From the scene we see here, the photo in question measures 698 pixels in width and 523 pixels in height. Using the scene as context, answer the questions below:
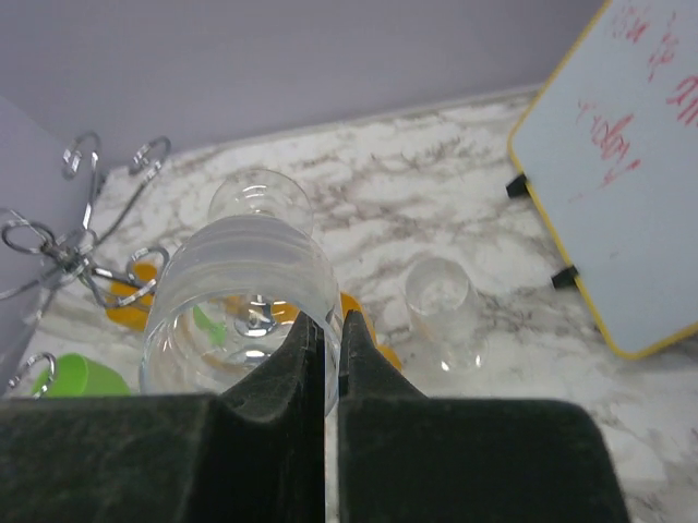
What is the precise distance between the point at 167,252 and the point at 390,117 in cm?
47.4

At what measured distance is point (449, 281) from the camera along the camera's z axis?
38.0 cm

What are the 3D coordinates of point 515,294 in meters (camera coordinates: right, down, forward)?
(0.204, 0.038, 0.535)

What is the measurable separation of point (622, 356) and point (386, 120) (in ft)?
1.731

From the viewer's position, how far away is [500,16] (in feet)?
1.985

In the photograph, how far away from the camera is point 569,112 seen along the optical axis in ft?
1.681

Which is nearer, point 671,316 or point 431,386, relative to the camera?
point 671,316

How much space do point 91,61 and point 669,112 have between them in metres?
0.855

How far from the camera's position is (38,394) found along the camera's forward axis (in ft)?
1.653

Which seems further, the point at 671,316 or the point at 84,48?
the point at 84,48

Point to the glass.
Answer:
(245,288)

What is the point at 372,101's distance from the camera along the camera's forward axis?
762 millimetres

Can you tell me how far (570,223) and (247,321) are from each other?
0.453 m

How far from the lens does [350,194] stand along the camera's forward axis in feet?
2.313

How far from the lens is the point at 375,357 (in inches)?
3.81

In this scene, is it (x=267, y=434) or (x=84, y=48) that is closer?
(x=267, y=434)

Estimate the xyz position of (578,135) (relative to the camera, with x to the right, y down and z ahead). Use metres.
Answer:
(0.266, -0.152, 0.499)

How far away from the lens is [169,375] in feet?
0.495
